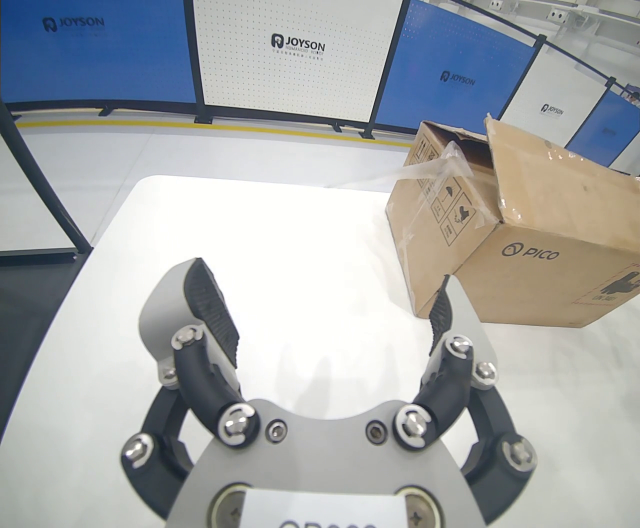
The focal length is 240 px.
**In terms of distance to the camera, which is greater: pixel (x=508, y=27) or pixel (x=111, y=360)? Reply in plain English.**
I'd go with pixel (x=508, y=27).

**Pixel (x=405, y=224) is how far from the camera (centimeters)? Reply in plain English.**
Roughly 35.9 cm.

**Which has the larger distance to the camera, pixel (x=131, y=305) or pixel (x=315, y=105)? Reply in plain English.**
Pixel (x=315, y=105) is further away.

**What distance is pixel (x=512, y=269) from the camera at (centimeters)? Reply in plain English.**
Pixel (x=512, y=269) sits about 23.4 cm away.

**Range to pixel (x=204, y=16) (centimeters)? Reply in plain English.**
I'd say 145.4 cm.

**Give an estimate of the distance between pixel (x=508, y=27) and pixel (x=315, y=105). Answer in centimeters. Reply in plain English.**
Straight line: 187.2 cm.

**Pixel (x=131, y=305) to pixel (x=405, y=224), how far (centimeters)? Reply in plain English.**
Roughly 36.8 cm.

